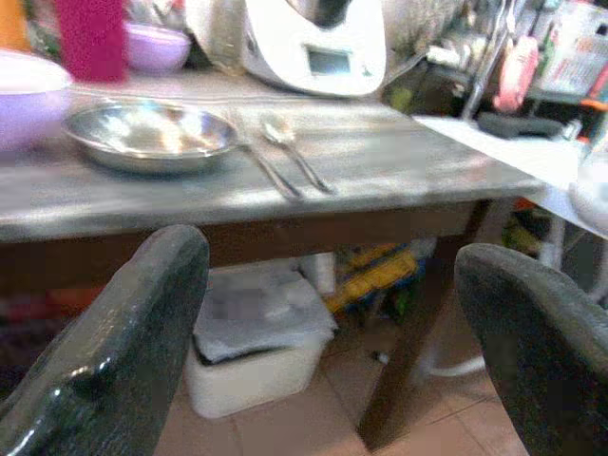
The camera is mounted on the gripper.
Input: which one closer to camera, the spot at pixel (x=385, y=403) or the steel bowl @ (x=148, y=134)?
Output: The steel bowl @ (x=148, y=134)
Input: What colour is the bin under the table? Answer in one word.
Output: White
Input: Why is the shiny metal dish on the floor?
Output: It isn't on the floor; the shiny metal dish is on top of the table.
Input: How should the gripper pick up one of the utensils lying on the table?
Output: Close the fingers gently across the middle of its handle and lift it straight up.
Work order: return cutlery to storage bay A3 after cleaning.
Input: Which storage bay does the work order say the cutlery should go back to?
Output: The cutlery should go back to storage bay A3.
